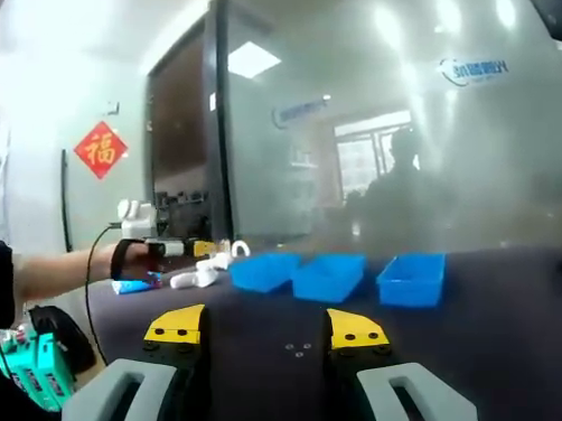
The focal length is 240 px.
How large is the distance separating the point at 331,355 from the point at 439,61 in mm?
792

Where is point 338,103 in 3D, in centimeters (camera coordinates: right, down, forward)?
(19.3, -35.0, 71.1)

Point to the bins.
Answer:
[344, 273]

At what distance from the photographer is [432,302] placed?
12.25 inches

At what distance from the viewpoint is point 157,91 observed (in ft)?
5.223

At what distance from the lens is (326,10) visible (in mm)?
663

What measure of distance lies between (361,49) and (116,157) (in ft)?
5.612

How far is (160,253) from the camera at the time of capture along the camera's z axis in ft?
1.194

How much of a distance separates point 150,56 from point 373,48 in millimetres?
1896

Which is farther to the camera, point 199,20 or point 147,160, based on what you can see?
point 147,160

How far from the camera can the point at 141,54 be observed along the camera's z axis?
1504 mm

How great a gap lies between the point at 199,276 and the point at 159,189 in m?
1.348

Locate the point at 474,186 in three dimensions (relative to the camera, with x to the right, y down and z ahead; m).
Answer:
(0.535, -0.058, 0.494)

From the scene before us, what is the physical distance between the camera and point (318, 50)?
720 mm

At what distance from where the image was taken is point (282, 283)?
56.4 centimetres

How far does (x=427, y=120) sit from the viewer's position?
0.553m

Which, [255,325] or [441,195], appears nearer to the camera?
[255,325]

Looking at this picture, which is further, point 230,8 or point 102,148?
point 102,148
